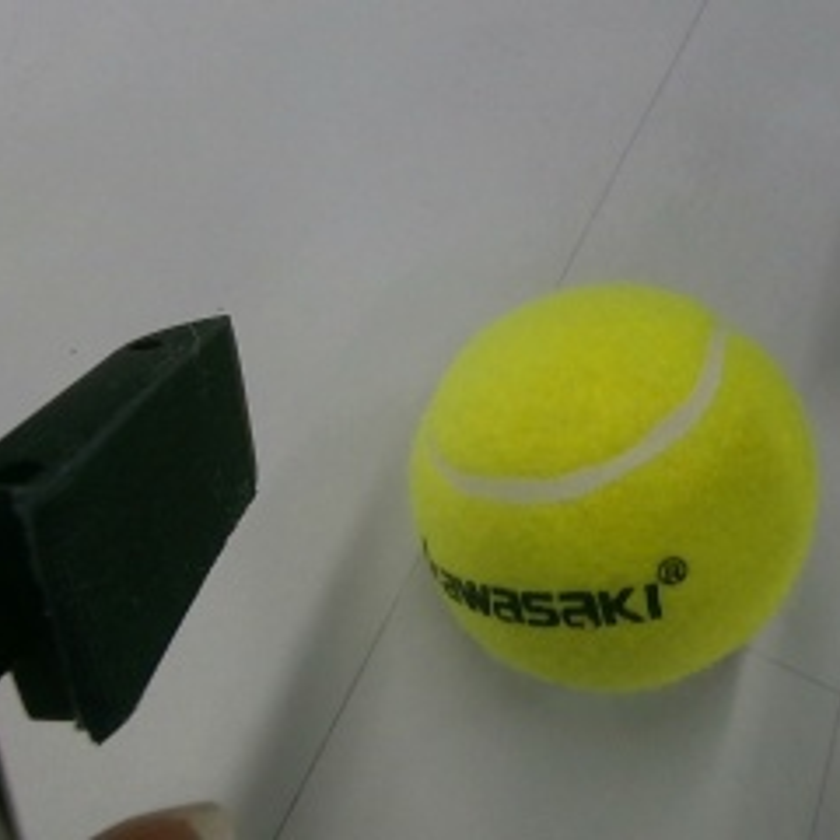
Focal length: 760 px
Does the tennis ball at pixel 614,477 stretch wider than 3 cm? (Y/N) Y
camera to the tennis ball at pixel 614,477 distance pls roughly 10.0 cm
